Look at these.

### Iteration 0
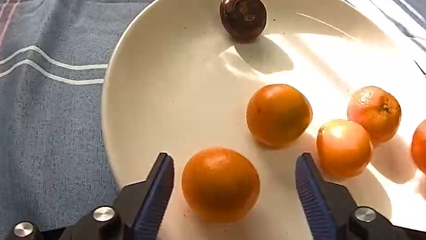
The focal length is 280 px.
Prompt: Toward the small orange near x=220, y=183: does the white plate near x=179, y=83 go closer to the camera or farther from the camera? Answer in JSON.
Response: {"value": "closer"}

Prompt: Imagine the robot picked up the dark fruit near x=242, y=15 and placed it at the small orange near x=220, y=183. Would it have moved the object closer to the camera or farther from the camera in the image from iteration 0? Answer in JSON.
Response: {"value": "closer"}


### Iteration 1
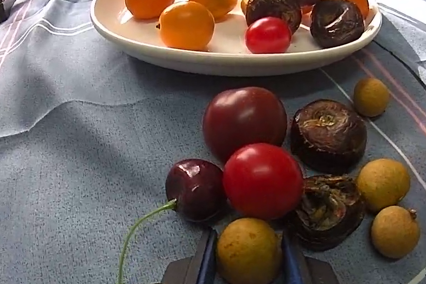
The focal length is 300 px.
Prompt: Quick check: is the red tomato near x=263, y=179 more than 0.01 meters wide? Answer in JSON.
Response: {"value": true}

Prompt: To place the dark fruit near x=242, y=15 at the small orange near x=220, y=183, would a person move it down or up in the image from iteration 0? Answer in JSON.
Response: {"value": "down"}

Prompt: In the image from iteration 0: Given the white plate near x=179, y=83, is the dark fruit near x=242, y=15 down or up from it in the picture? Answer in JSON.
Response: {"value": "up"}

